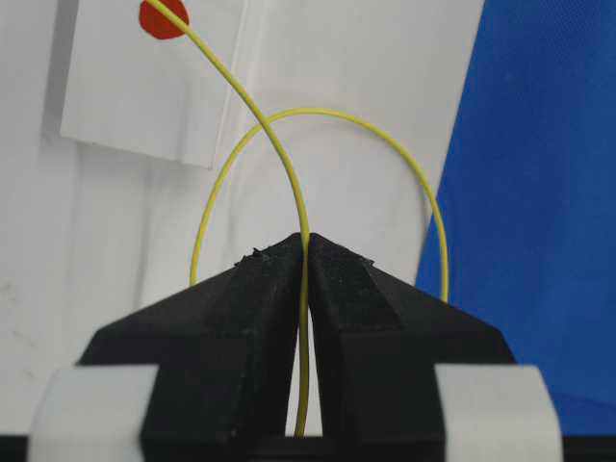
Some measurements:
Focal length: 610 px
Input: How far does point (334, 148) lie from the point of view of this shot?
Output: Around 9.5 inches
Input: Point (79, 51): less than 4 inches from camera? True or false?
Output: False
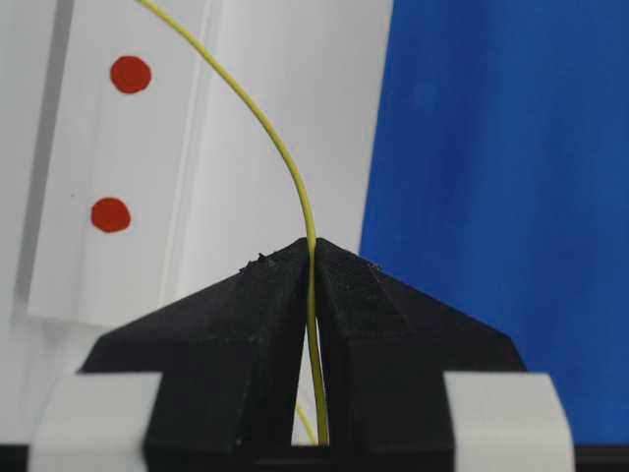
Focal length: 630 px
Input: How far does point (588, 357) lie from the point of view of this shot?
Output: Around 12.3 inches
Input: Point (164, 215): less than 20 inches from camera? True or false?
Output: True
